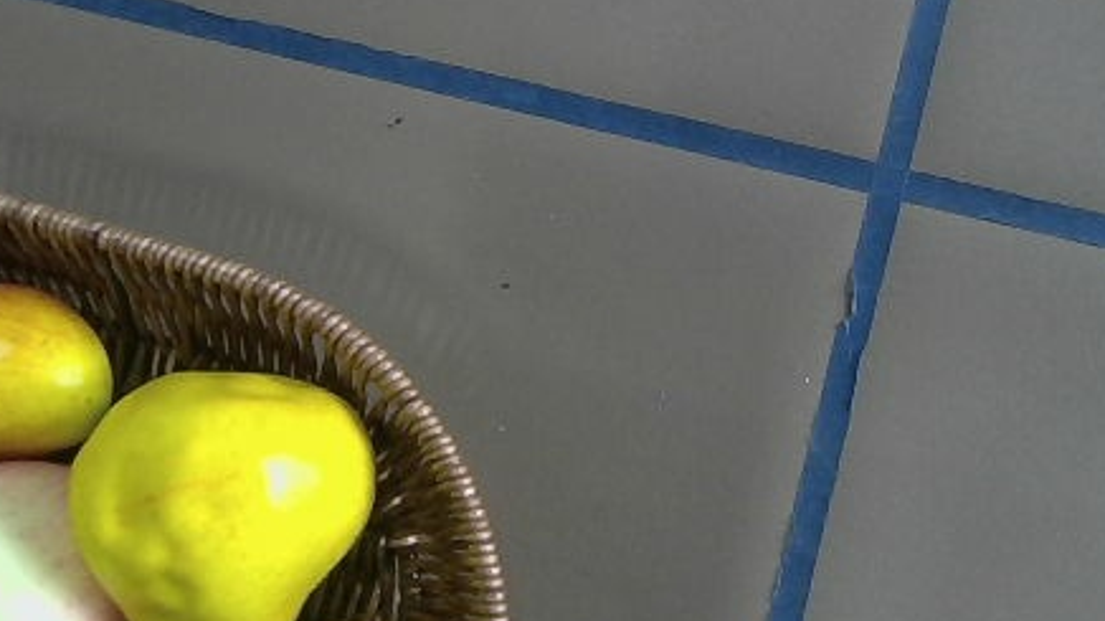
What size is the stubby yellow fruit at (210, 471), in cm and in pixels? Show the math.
Real size ≈ 7.3 cm
Edge pixels: (153, 380), (298, 610)
Size in pixels = √((298 - 153)² + (610 - 380)²) = 272 px
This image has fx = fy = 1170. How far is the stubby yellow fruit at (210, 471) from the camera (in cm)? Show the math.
Depth = focal length · real size / size in pixels = 1170 · 7.3 / 272 = 31.4 cm
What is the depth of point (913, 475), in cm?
35.2
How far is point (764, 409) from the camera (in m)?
0.359
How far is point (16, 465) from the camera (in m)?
0.331
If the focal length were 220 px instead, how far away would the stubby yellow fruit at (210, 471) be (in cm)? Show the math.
Depth = focal length · real size / size in pixels = 220 · 7.3 / 272 = 5.9 cm
